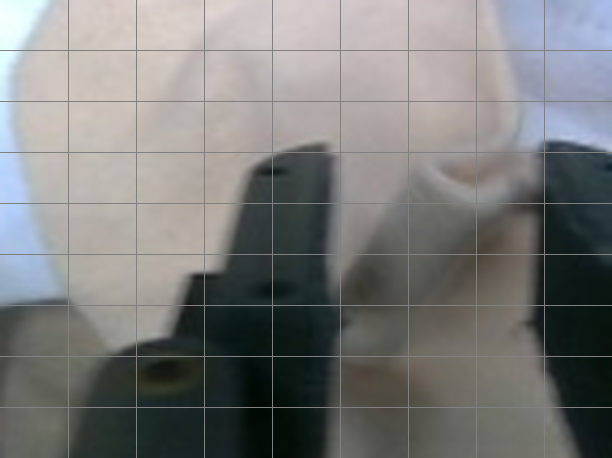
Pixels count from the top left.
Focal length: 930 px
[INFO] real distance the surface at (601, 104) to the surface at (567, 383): 5 cm
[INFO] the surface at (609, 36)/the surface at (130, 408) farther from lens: The surface at (609, 36)
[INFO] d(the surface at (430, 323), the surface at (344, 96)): 3 cm
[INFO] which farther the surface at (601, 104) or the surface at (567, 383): The surface at (601, 104)
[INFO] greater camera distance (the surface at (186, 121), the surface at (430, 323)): The surface at (186, 121)
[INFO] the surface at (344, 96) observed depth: 12 cm
